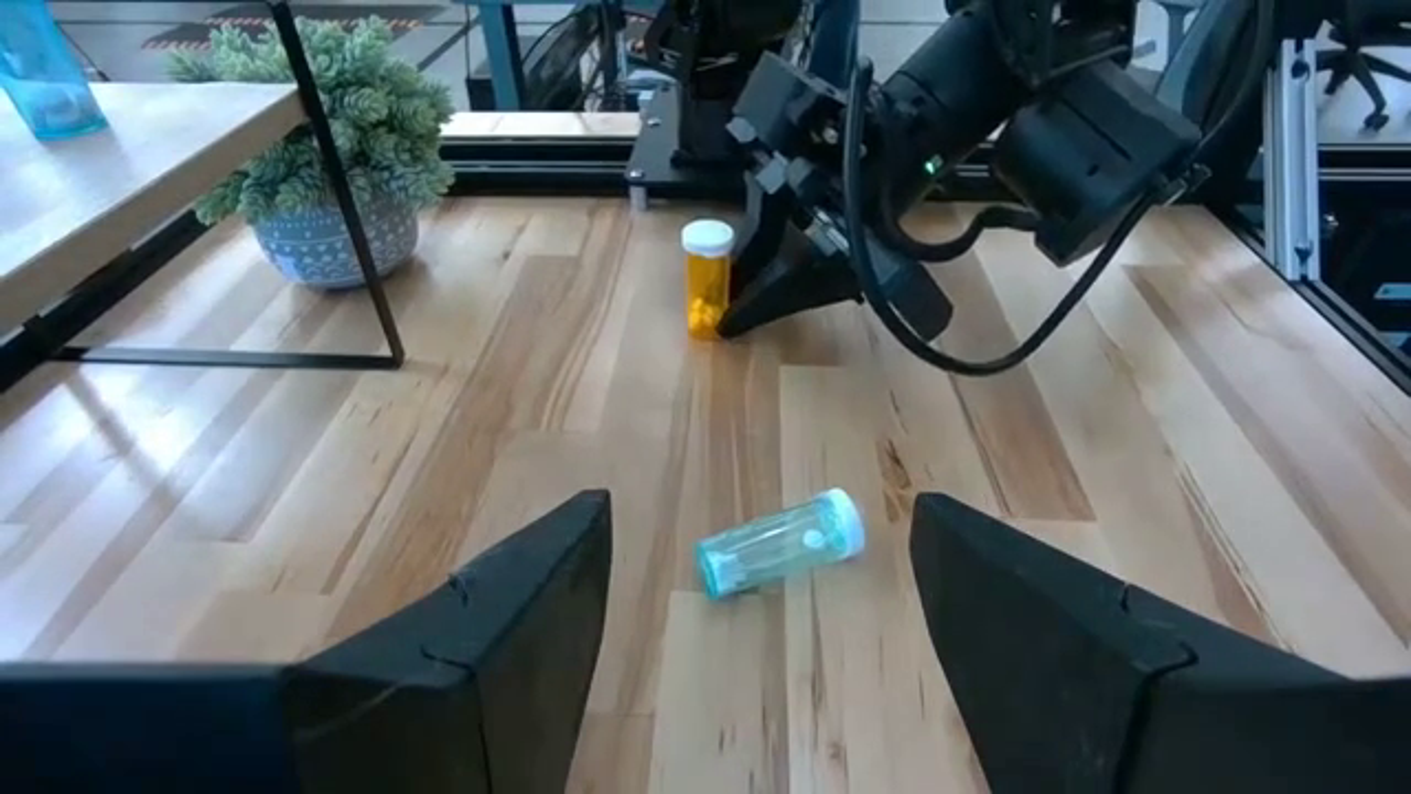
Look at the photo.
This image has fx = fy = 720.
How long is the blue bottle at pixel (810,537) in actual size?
around 2.5 in

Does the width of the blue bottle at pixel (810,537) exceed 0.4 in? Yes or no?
yes

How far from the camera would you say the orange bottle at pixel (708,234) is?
around 14.7 in

